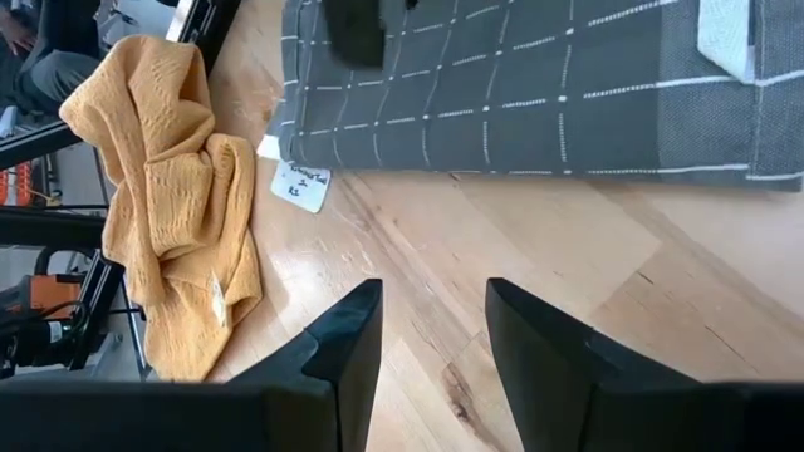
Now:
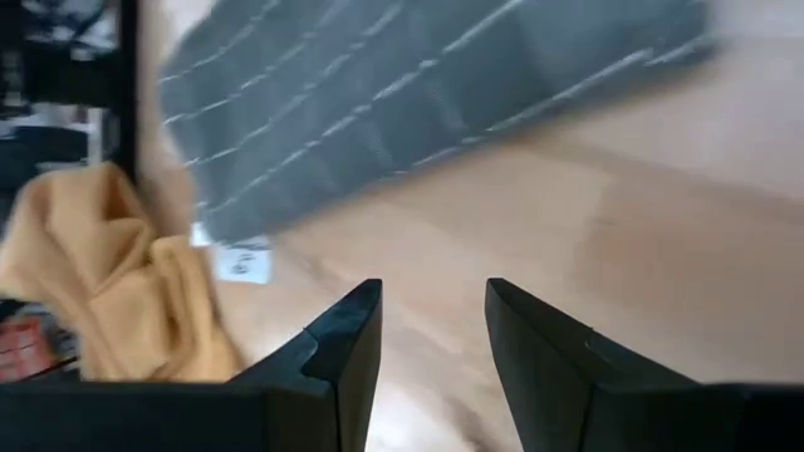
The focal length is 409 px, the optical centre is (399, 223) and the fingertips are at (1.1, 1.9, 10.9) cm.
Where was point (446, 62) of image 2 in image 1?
[580, 104]
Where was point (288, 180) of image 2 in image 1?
[385, 137]
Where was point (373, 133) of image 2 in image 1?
[486, 133]
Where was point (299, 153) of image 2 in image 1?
[409, 120]
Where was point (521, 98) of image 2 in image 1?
[630, 159]
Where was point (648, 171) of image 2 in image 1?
[699, 253]
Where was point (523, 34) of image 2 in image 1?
[656, 112]
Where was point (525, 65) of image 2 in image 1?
[647, 137]
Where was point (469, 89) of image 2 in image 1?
[588, 134]
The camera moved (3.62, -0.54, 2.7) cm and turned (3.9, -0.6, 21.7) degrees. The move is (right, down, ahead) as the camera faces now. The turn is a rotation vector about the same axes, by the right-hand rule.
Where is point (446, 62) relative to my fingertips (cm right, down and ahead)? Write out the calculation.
Same point in image 1: (580, 104)
Lens distortion: small
With the camera's turn undone = (580, 104) rotated by (-3.9, 0.6, -21.7) degrees = (530, 75)
Shift in x = 530 - 446 = 84 px
Pixels from centre = 530 - 399 = 131 px
Depth = (focal length * move right - pixels from centre * move ahead) / shift = (409 * 3.62 - 131 * 2.7) / 84 = (1480.58 - 353.7) / 84 = 1126.88 / 84 = 13.4 cm
Right of the camera = (x - centre x) * depth / focal length = (446 - 399) * 13.4 / 409 = 1.5 cm
Down from the camera = (y - centre y) * depth / focal length = (62 - 223) * 13.4 / 409 = -5.3 cm
Offset = (right, down, depth) - fingertips = (1.5, -5.3, 13.4) - (1.1, 1.9, 10.9) = (0.4, -7.2, 2.5) cm
Between the fingers? no
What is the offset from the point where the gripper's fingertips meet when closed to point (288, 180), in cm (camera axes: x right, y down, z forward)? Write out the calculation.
Same point in image 1: (385, 137)
Lens distortion: small
With the camera's turn undone = (385, 137) rotated by (-3.9, 0.6, -21.7) degrees = (364, 175)
Shift in x = 364 - 288 = 76 px
Pixels from centre = 364 - 399 = -35 px
Depth = (focal length * move right - pixels from centre * move ahead) / shift = (409 * 3.62 - (-35) * 2.7) / 76 = (1480.58 - (-94.5)) / 76 = 1575.08 / 76 = 20.7 cm
Right of the camera = (x - centre x) * depth / focal length = (288 - 399) * 20.7 / 409 = -5.6 cm
Down from the camera = (y - centre y) * depth / focal length = (180 - 223) * 20.7 / 409 = -2.2 cm
Offset = (right, down, depth) - fingertips = (-5.6, -2.2, 20.7) - (1.1, 1.9, 10.9) = (-6.7, -4.1, 9.8) cm
Between the fingers? no
